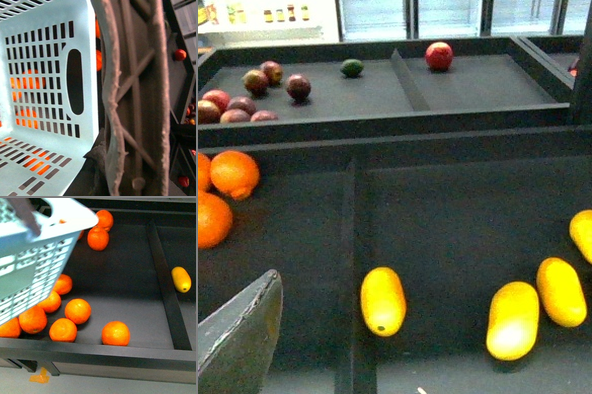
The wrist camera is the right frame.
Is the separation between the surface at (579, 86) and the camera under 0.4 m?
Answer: no
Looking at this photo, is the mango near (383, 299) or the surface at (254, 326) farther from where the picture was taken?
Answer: The mango near (383, 299) lies farther out.
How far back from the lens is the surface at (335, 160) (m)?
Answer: Around 0.923 m.
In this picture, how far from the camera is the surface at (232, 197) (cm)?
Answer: Looks like 85.3 cm.
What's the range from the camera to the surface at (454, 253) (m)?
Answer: Roughly 0.690 m from the viewpoint.
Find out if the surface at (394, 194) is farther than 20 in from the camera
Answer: yes
